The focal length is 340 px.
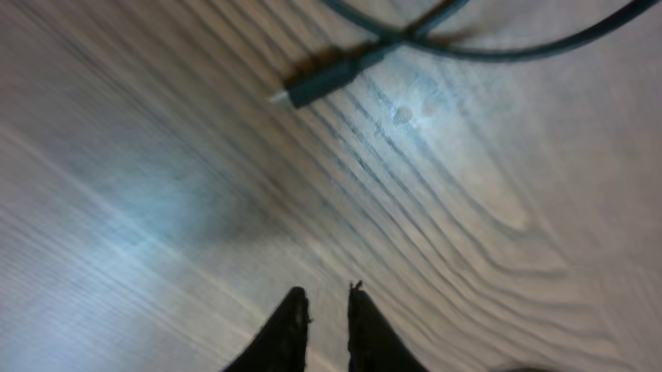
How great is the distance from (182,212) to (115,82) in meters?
0.052

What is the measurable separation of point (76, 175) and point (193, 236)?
0.048m

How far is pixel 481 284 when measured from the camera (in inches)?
6.43

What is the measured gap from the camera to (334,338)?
0.168m

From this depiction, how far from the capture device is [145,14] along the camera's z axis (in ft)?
0.347

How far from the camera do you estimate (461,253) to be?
155 mm

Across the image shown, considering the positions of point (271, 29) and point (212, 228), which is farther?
point (212, 228)

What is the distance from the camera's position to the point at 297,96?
0.119 meters

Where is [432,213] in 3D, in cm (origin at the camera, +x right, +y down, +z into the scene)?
(4.3, 1.2, 14.5)

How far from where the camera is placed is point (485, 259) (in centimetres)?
15.7

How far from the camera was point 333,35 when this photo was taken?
0.372 feet

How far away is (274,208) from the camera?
13.7 cm

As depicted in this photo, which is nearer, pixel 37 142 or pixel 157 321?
pixel 37 142

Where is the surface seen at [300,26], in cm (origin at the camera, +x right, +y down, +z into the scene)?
(-1.0, -5.3, 11.1)

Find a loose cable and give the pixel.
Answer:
(322,85)

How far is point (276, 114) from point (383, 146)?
42mm

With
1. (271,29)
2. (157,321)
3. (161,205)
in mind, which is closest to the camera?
(271,29)

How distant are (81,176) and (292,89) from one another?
8.5 cm
